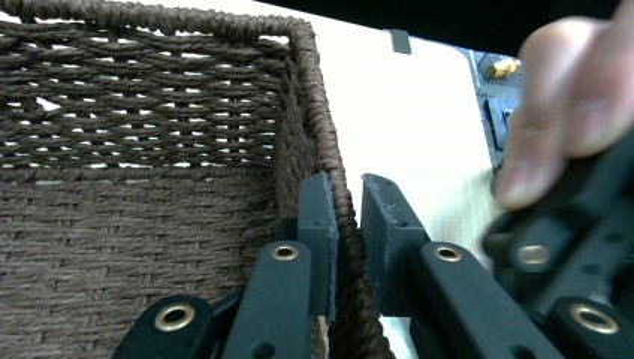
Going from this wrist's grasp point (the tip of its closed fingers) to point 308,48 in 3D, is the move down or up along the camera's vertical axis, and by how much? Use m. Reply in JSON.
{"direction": "up", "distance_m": 0.065}

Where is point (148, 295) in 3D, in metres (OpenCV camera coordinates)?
(-0.095, 0.066, 0.183)

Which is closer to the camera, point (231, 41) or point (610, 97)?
point (610, 97)

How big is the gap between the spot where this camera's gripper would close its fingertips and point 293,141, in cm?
6.1

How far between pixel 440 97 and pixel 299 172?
0.812 feet

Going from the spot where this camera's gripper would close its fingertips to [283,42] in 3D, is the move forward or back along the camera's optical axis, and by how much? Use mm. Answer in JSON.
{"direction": "forward", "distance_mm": 48}

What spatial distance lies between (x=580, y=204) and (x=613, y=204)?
11 mm

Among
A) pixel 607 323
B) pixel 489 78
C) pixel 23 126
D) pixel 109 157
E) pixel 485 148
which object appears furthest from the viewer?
pixel 489 78

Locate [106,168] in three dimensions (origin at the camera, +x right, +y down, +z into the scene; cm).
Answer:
(-14.0, -0.8, 21.4)

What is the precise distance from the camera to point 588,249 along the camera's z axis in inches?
3.25

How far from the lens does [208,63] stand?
0.162 metres

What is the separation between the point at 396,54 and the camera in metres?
0.376

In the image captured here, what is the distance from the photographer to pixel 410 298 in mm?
73

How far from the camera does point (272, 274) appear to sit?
6.2cm

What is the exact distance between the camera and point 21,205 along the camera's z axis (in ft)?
0.639

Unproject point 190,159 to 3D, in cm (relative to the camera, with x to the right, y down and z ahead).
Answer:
(-8.5, -1.4, 21.8)

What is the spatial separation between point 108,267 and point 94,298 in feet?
0.057

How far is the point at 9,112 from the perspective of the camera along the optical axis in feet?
0.561

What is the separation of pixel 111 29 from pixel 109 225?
0.117 m

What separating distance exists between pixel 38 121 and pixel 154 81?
0.243 feet

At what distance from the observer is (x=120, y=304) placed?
0.583ft

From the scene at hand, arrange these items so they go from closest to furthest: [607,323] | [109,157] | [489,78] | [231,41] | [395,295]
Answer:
[607,323] → [395,295] → [231,41] → [109,157] → [489,78]

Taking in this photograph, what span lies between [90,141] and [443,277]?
212 millimetres

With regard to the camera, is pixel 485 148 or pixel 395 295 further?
pixel 485 148

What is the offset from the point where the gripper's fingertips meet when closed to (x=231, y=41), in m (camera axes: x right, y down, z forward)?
(-0.050, -0.073, 0.040)

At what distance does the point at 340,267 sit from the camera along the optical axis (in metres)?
0.092

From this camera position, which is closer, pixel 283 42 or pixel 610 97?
pixel 610 97
